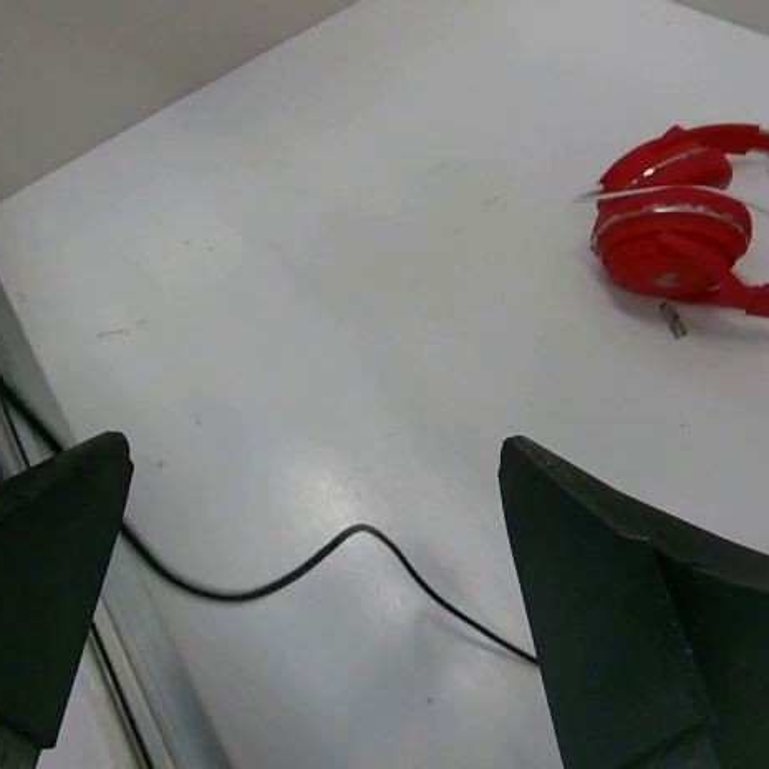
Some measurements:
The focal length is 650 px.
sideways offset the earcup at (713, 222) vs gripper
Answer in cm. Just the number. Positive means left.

-23.2

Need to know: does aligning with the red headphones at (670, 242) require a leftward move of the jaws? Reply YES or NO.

NO.

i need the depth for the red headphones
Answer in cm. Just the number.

39.7

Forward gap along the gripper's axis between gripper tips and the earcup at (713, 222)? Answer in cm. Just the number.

23.8

